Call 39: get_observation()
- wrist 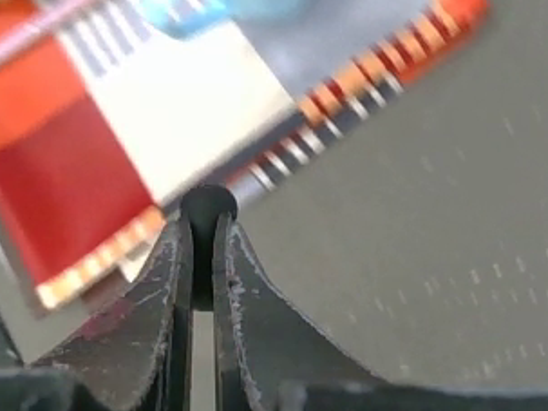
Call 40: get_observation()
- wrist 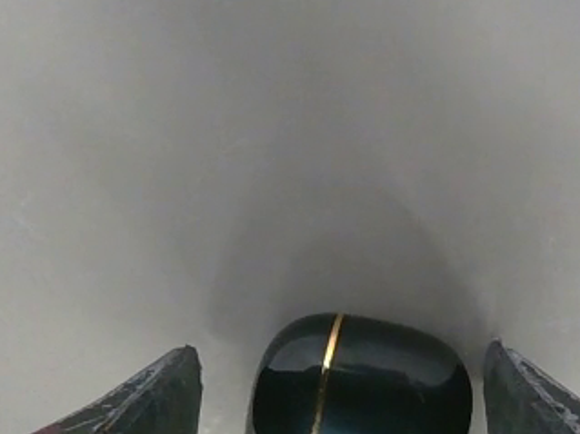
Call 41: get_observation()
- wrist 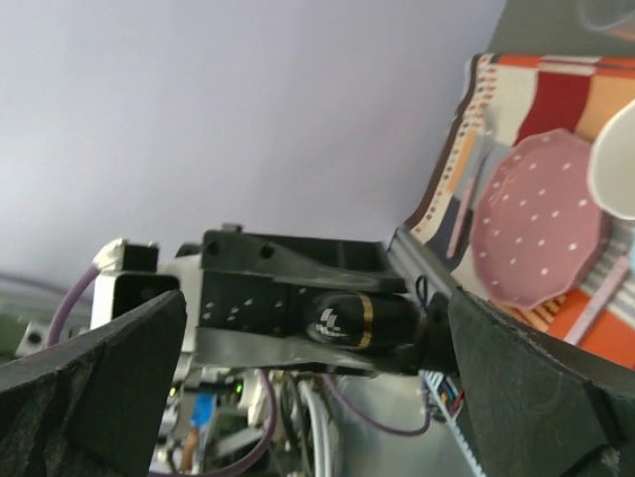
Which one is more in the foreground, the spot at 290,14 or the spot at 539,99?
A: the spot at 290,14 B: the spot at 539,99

B

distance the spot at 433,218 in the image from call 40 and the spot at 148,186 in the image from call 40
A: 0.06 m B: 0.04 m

A

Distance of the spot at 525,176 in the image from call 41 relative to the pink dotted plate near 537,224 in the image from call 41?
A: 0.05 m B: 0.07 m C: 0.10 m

B

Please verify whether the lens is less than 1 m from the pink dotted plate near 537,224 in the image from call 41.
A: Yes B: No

A

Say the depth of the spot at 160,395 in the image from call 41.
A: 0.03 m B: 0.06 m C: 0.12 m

C

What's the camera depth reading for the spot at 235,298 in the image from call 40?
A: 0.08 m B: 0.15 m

B

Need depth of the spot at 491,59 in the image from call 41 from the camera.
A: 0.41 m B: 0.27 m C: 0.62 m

C

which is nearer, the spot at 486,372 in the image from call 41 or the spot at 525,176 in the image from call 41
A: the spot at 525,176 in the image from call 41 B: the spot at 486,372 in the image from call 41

B

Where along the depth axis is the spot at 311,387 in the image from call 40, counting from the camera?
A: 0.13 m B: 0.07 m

A

